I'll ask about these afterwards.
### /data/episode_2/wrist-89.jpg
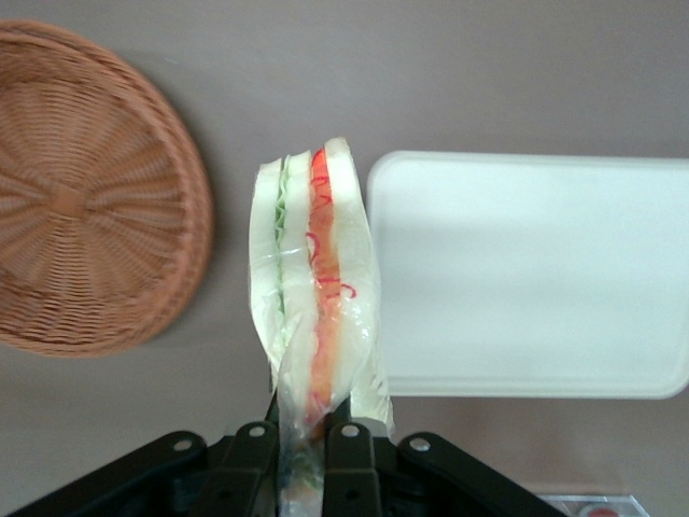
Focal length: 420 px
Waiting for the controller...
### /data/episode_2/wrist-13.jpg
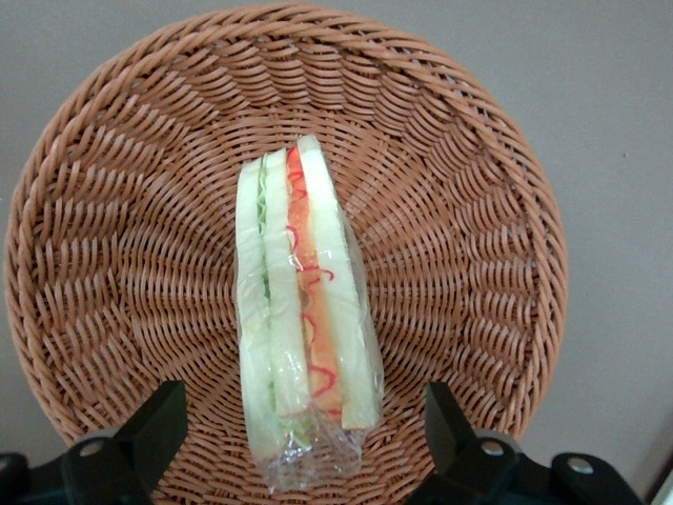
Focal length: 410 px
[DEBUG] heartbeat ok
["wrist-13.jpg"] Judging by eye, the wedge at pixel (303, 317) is 0.157 m from the camera.
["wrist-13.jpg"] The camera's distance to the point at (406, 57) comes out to 0.190 m.
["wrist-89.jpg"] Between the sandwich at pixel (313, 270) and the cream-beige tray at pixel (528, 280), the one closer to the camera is the sandwich.
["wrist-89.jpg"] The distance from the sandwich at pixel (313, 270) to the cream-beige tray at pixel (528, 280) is 0.354 m.
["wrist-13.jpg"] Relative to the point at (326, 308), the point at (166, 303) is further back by 0.097 m.
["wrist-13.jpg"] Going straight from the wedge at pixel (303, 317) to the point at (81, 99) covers 0.152 m.
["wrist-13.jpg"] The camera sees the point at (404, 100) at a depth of 0.210 m.
